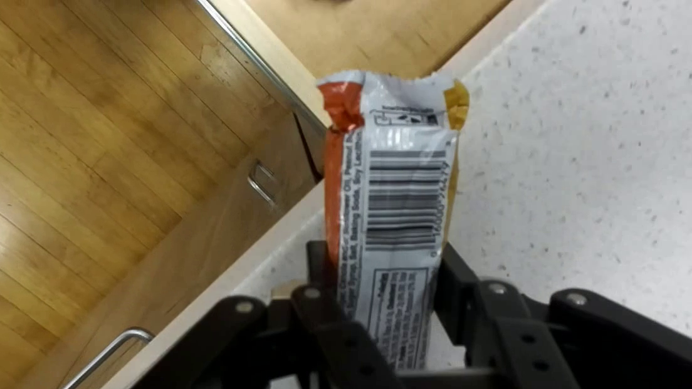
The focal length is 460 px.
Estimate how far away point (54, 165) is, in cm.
103.3
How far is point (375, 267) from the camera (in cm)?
14.5
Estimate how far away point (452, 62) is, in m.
0.199
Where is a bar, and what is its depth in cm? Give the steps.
Location: (406, 188)
Endpoints: (324, 217), (445, 223)
Size in pixels = sqrt((445 - 324)**2 + (223 - 217)**2) = 121 px
True size ~ 3.8 cm
Distance = focal length * true size / size in pixels = 460 * 3.8 / 121 = 14.4 cm
